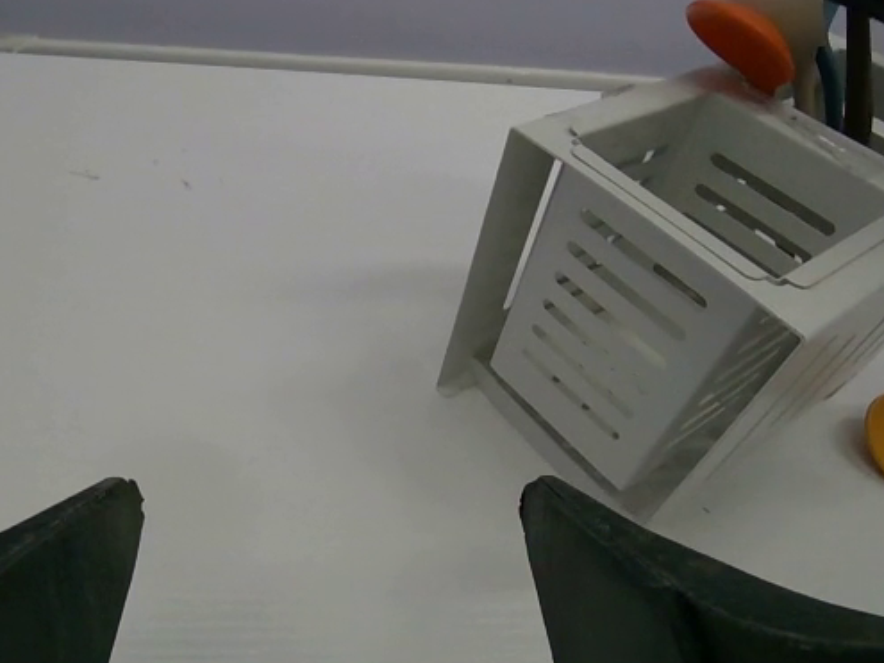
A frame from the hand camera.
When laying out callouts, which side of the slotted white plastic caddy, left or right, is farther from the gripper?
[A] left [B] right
B
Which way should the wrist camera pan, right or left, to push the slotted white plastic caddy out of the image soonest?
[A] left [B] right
A
